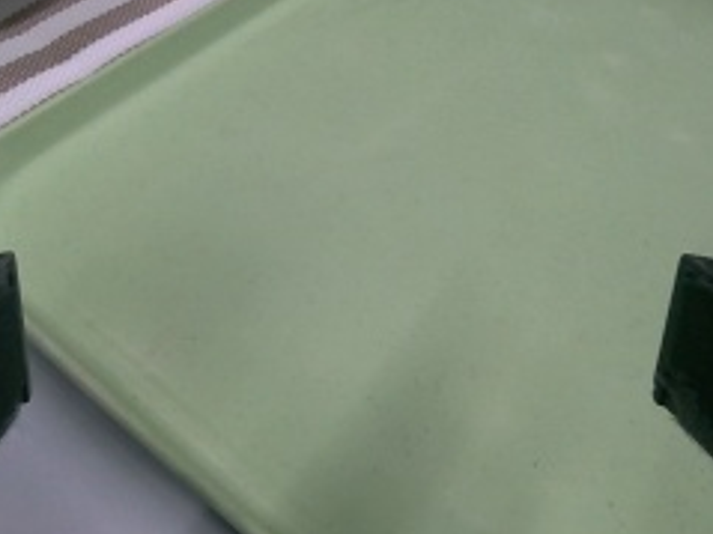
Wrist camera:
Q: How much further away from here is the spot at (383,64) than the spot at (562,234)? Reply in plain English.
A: Relative to the spot at (562,234), the spot at (383,64) is further back by 3.2 centimeters.
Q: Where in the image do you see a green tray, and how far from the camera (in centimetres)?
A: (484,174), 21.6 centimeters
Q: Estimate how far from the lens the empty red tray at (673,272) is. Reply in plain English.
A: The camera can't see the empty red tray from here.
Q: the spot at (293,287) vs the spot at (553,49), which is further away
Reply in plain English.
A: Of the spot at (293,287) and the spot at (553,49), the more remote from the camera is the spot at (553,49).
